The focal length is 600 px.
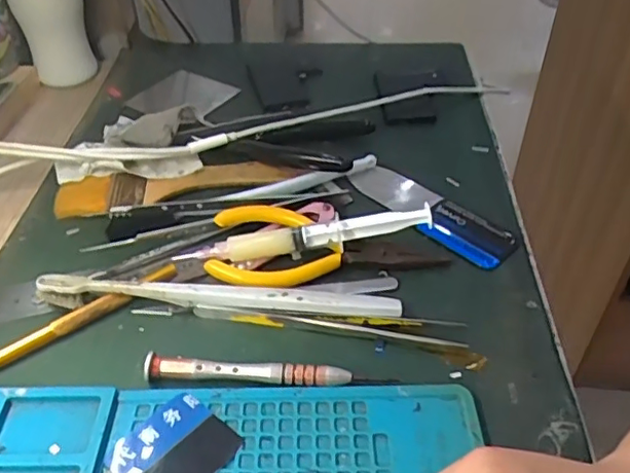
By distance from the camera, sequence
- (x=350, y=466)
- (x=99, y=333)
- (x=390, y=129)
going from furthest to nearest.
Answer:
(x=390, y=129)
(x=99, y=333)
(x=350, y=466)

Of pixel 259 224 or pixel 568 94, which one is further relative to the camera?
pixel 568 94

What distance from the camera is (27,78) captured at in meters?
0.482

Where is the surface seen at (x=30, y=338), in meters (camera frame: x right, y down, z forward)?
(-0.137, 0.049, 0.286)

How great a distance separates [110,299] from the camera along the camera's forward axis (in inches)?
11.94

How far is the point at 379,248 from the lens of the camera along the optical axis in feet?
1.058

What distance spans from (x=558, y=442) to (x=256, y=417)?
0.127 meters

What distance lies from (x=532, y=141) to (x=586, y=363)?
1.363ft

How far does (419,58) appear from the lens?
1.592 feet

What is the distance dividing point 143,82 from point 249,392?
1.074 feet

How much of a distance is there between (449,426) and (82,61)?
41.1 cm

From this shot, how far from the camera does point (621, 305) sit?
959mm

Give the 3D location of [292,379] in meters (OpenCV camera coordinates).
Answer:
(-0.010, 0.065, 0.270)

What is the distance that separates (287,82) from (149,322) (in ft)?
0.816

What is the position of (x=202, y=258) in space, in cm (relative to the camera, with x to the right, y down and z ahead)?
(-6.2, 1.2, 32.8)

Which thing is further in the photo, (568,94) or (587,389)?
(587,389)

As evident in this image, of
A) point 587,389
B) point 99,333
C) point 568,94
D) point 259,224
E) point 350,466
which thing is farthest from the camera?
point 587,389

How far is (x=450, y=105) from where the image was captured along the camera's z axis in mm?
442

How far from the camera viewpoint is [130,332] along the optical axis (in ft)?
0.989

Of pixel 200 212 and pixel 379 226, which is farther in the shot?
pixel 200 212

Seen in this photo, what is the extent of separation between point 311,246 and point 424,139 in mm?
143

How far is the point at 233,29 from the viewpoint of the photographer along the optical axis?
116.0 centimetres

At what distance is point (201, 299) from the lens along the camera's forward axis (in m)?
0.300
